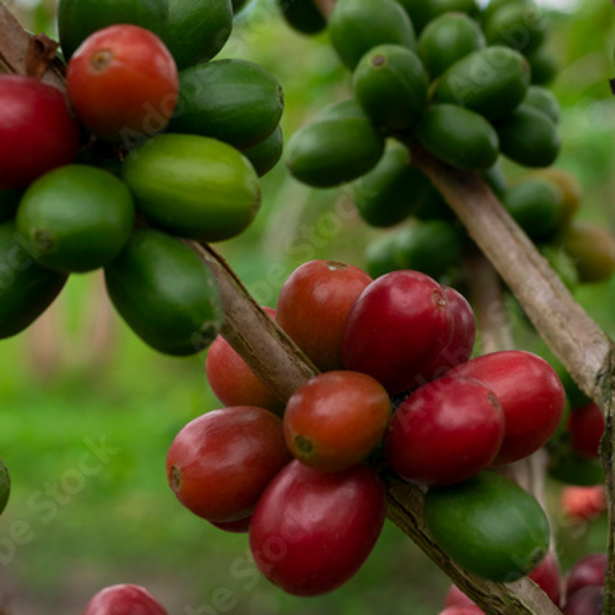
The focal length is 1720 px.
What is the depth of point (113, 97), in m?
0.162
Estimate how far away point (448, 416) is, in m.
0.172
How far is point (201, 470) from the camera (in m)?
0.180
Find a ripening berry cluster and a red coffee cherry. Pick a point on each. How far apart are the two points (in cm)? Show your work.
Ripening berry cluster: pixel (372, 432), depth ~ 17.2 cm
Red coffee cherry: pixel (316, 526), depth ~ 17.2 cm
Difference across the image ~ 1.1 cm
Depth difference = 17.2 - 17.2 = 0.0 cm
Total distance = sqrt(difference across the image**2 + depth difference**2) = sqrt(1.1**2 + 0.0**2) = 1.1 cm
